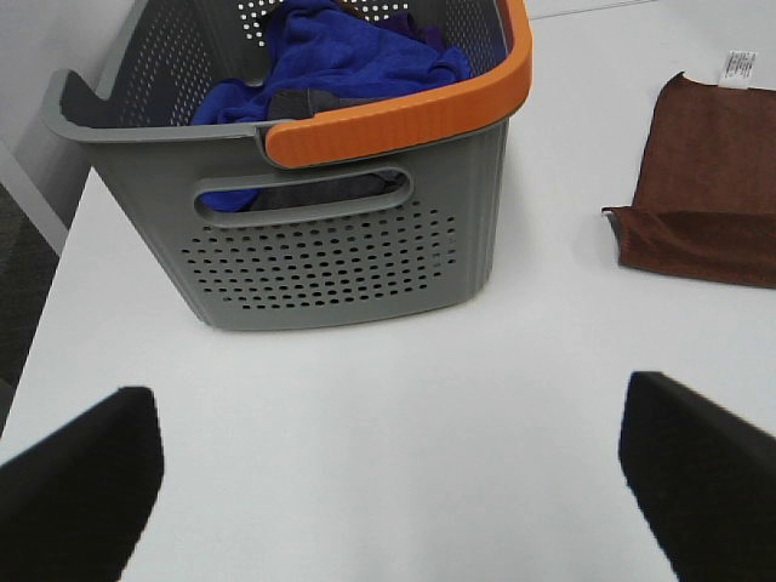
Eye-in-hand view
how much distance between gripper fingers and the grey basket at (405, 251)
It measures 26.1 centimeters.
